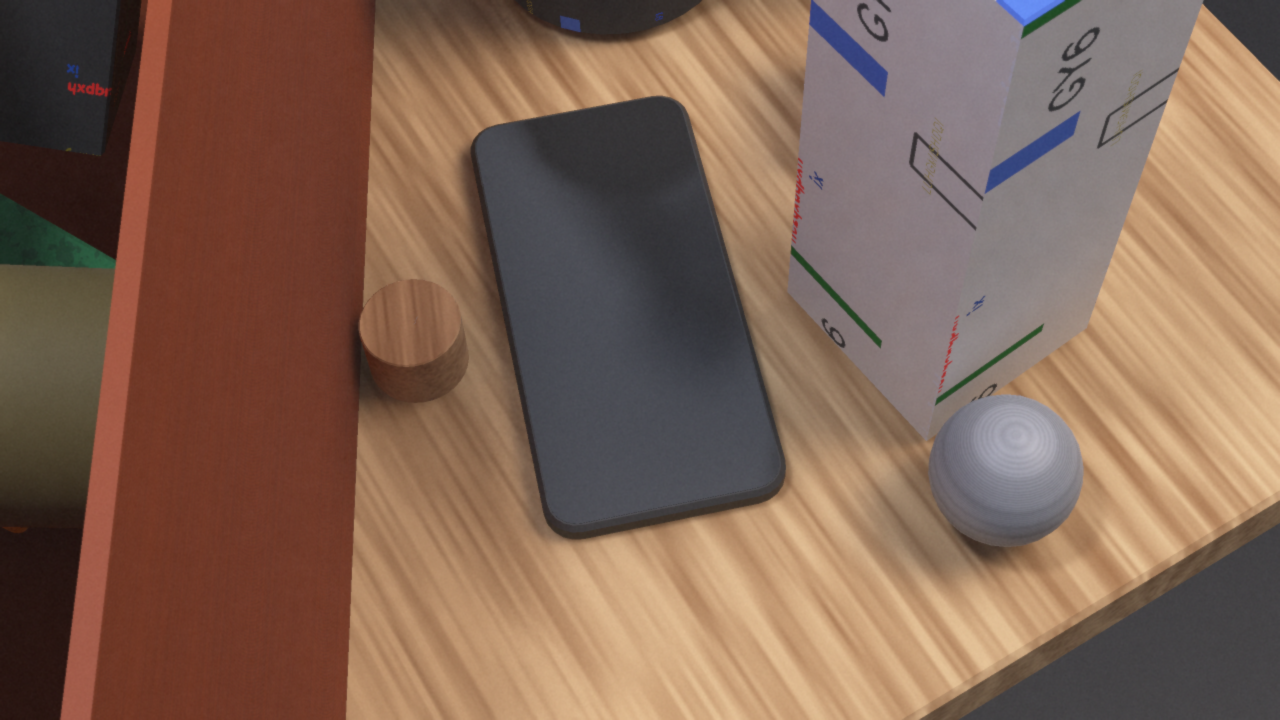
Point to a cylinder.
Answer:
(414,340)

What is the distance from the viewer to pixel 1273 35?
1548 mm

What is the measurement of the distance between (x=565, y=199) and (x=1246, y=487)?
0.735 ft

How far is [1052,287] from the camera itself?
51.8cm

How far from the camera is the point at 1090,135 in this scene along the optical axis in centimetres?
45.3

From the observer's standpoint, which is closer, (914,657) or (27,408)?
(27,408)

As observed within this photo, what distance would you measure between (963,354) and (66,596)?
26.3 centimetres

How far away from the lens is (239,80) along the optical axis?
411 mm

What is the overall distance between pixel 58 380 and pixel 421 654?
0.159 metres

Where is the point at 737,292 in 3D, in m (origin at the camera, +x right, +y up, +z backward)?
(0.030, 0.021, -0.569)

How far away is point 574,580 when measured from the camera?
53.0 centimetres

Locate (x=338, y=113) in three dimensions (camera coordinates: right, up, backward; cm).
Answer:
(-8.9, 7.3, -54.7)

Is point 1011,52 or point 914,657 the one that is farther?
point 914,657

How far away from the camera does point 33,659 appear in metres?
0.519

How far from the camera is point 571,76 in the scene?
2.038ft

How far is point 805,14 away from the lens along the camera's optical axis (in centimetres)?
63.2

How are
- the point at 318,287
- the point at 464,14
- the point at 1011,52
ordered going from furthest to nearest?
the point at 464,14
the point at 318,287
the point at 1011,52

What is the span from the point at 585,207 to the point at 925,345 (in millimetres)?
128
